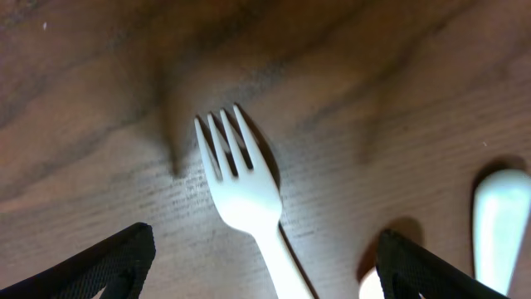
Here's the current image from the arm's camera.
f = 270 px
Approach-axis distance from fingertips to the white handle at pixel 288,278, please. Roughly is fine.
0.03m
In this wrist-cam shot, is the white handle at pixel 288,278 on the left or the right side of the fingers?
right
Tell me how far into the scene the pale plastic utensil at pixel 246,196 sits, measured from the camera. Roughly is fine.
0.10m
Seen from my wrist camera, is the white handle at pixel 288,278 above or below my line, and how far? Roughly is fine.
down 0.05m
For this frame, decide whether the end effector is aligned with the pale plastic utensil at pixel 246,196 to within 0.03m.
yes
